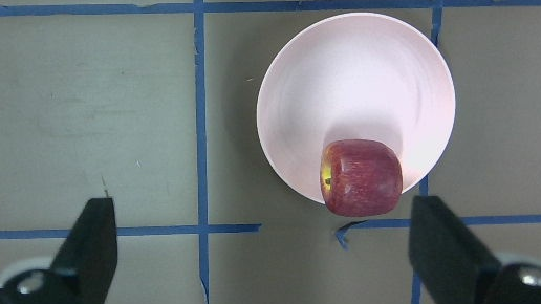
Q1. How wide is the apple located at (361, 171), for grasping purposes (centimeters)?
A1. approximately 7.4 centimeters

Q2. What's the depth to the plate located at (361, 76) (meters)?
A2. approximately 0.491 meters

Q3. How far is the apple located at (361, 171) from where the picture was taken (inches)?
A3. approximately 17.3 inches

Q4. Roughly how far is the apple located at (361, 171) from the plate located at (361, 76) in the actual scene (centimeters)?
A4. approximately 10.2 centimeters

